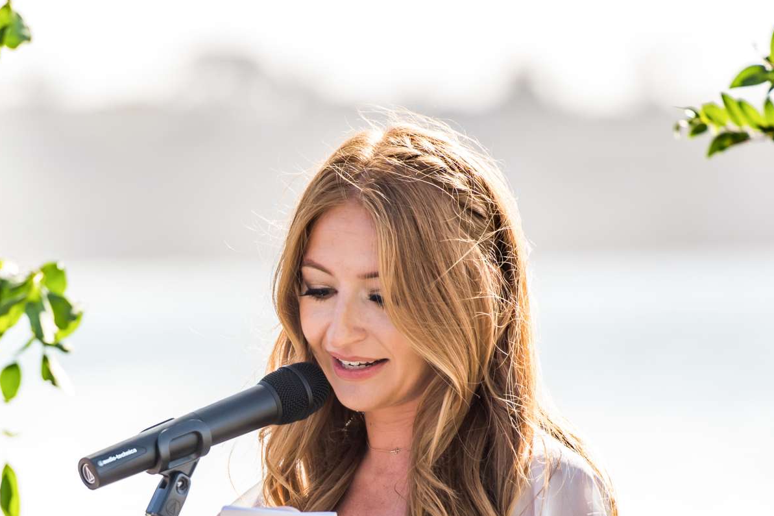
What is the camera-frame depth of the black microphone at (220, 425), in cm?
411.7
